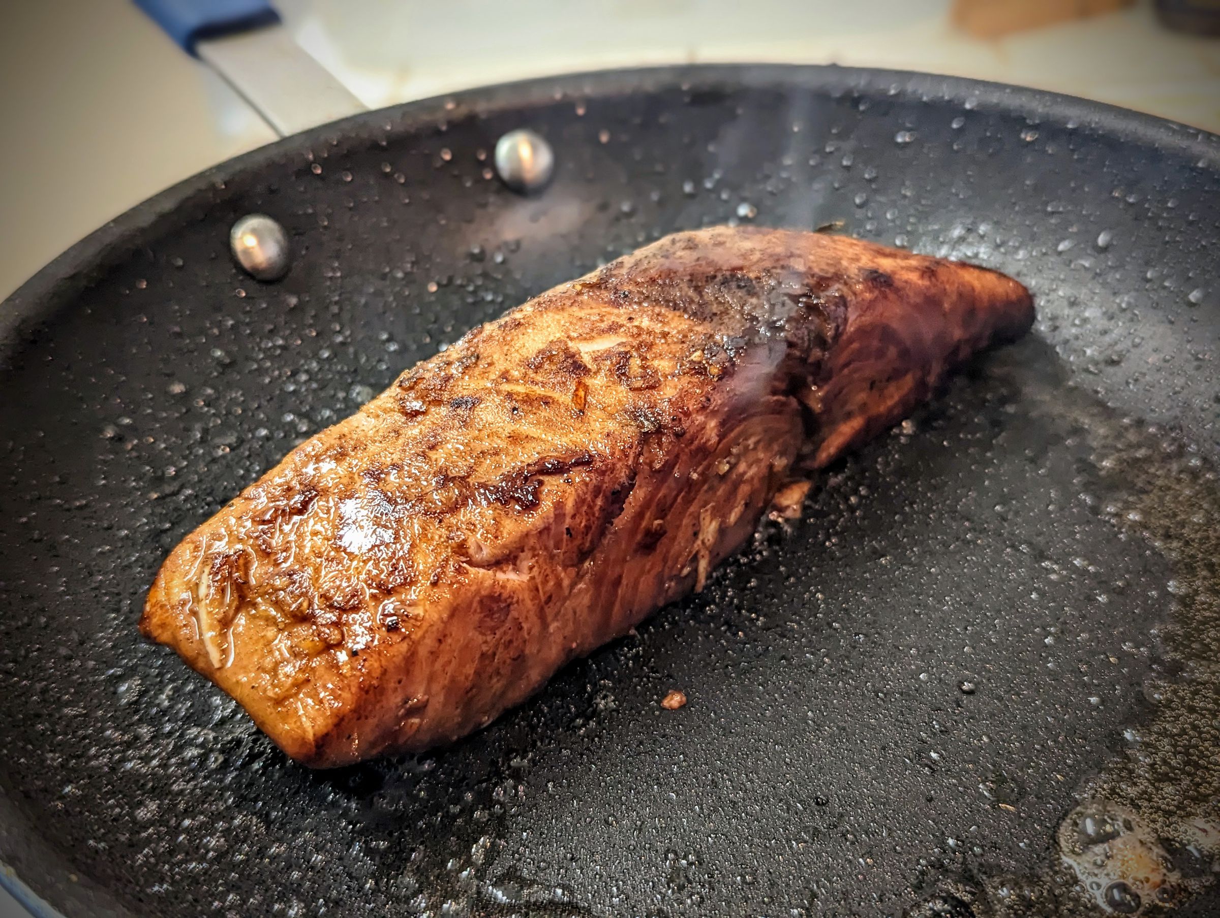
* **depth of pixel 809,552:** 0.198m
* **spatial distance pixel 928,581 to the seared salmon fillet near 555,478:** 0.074m
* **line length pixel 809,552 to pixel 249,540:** 0.099m
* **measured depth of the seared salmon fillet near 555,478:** 0.163m
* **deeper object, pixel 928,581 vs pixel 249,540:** pixel 928,581
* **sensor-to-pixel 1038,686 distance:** 0.176m
